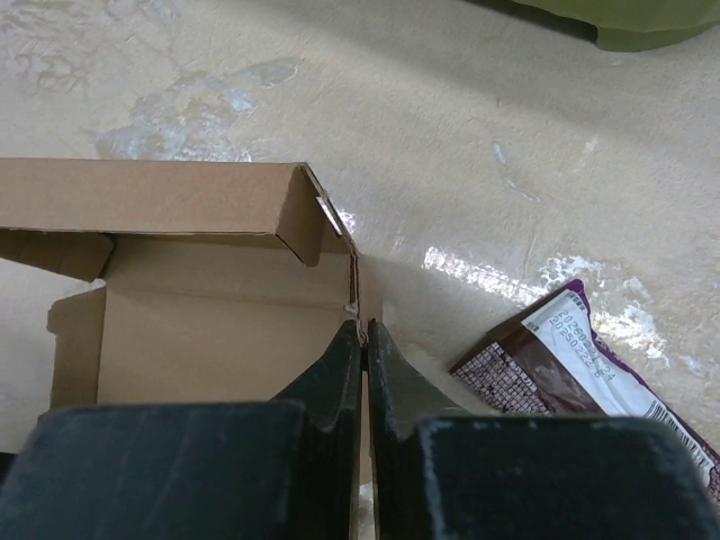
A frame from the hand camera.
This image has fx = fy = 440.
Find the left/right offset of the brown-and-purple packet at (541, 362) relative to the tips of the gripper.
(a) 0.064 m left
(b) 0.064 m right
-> (b) 0.064 m right
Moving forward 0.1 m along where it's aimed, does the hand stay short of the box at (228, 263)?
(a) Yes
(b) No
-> (b) No
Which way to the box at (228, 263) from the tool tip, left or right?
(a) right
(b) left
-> (b) left
